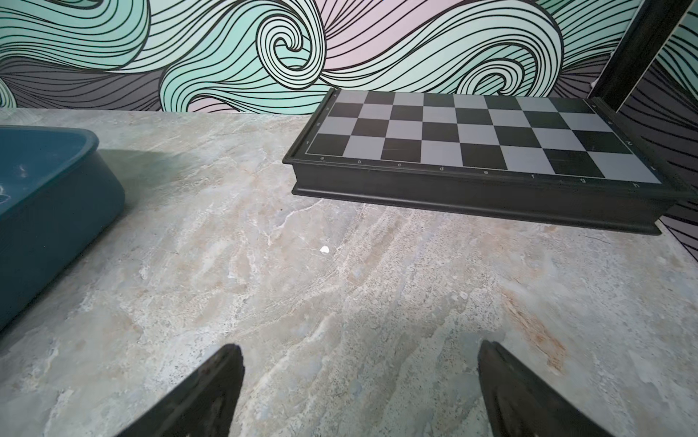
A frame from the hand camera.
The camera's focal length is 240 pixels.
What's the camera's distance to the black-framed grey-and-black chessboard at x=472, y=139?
0.266m

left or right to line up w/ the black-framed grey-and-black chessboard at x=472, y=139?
right

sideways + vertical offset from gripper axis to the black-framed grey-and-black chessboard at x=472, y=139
right by 0.126m, then up by 0.039m

